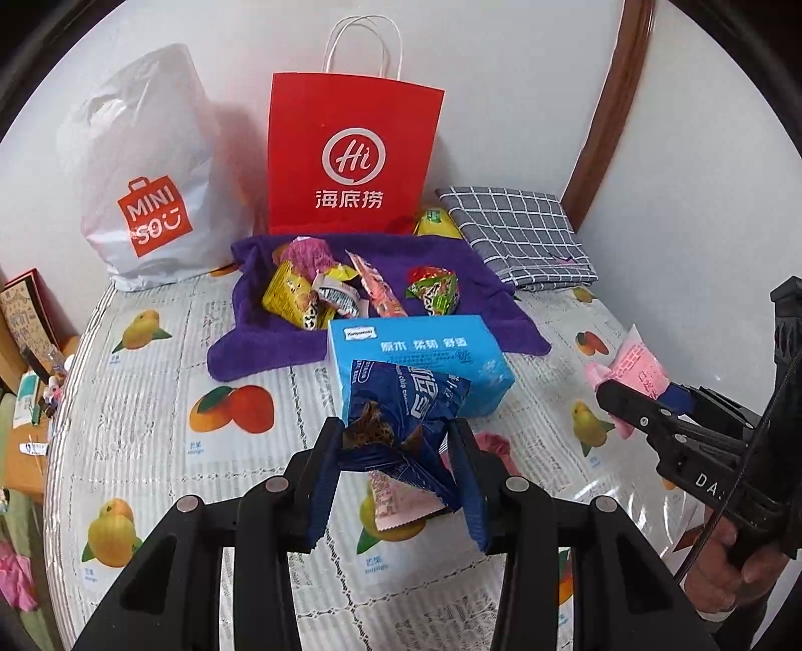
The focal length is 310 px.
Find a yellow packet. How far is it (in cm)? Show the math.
Location: (288, 297)
Endpoints: (289, 321), (309, 283)
Size in the image = sqrt((309 - 289)^2 + (321 - 283)^2) = 43 px
Actual size: about 4.5 cm
Depth = focal length * actual size / size in the image = 310 * 4.5 / 43 = 32.4 cm
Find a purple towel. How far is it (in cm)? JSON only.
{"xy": [263, 342], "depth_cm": 26.3}
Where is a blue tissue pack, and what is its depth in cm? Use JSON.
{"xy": [457, 344], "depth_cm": 26.5}
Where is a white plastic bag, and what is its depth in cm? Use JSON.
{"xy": [165, 209], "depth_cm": 26.7}
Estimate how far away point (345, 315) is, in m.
0.317
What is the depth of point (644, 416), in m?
0.122
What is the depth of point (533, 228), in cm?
55.3
